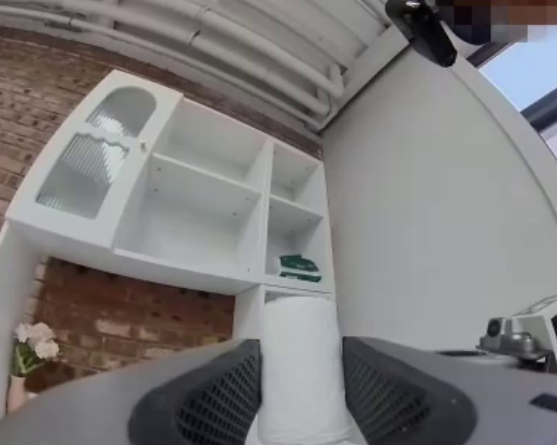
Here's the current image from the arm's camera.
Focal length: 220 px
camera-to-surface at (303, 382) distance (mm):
92
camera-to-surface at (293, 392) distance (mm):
90
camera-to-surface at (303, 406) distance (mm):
86
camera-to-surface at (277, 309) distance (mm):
111
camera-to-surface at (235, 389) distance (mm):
86
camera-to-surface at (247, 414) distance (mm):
94
